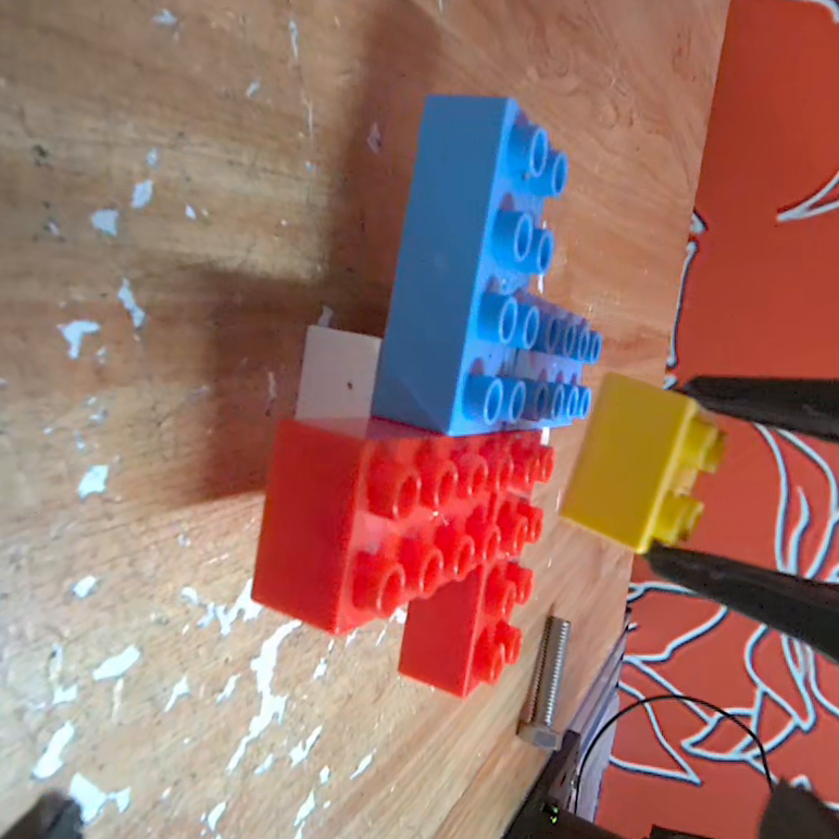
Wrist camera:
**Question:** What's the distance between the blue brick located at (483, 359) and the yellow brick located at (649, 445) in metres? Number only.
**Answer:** 0.044

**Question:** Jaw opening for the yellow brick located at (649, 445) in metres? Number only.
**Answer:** 0.025

